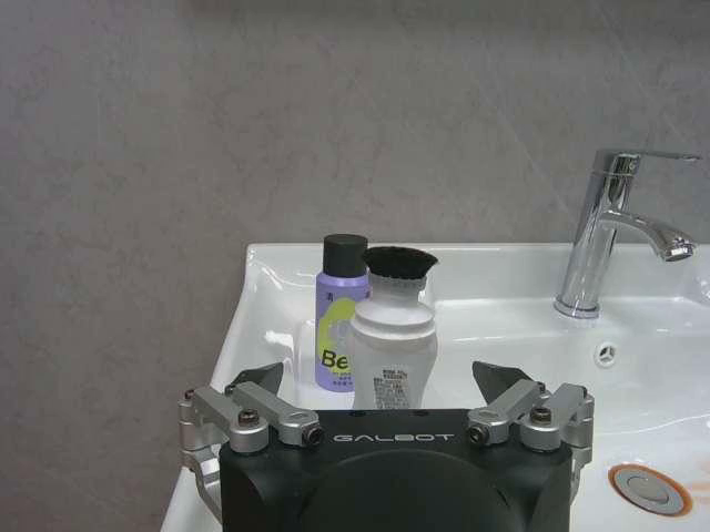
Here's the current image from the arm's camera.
Distance from the surface at (x=16, y=31) to the surface at (x=631, y=244)?
A) 2725 mm
B) 384 mm
C) 1418 mm
D) 738 mm
-> D)
What is the direct line distance between the surface at (x=667, y=358) and the surface at (x=195, y=124)?
A) 946 mm
B) 368 mm
C) 590 mm
-> C)
The surface at (x=631, y=244): how much farther than the surface at (x=358, y=58)?
A) 100 mm
B) 210 mm
-> A)
quick q: the surface at (x=667, y=358) under 200 mm from the cam?
A) No
B) Yes
-> A)
What's the camera depth reading for the surface at (x=173, y=259)?
A) 1053 mm
B) 510 mm
-> B)
